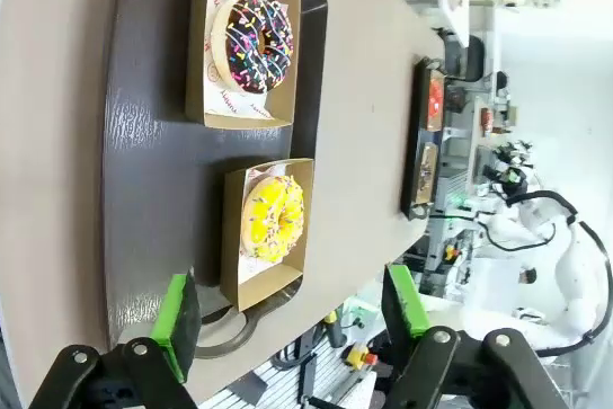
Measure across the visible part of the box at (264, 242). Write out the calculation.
Physical size: about 14.9 cm
Opposite edges: (261, 300), (270, 163)
Size in the image = sqrt((270 - 261)^2 + (300 - 163)^2) = 137 px
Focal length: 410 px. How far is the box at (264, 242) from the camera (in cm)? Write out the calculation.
Distance = focal length * physical size / size in the image = 410 * 14.9 / 137 = 44.6 cm
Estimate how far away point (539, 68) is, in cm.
391.2
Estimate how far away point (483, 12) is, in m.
3.75
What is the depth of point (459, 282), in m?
2.55
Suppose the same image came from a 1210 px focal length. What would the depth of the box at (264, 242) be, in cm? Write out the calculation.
Distance = focal length * physical size / size in the image = 1210 * 14.9 / 137 = 131.6 cm
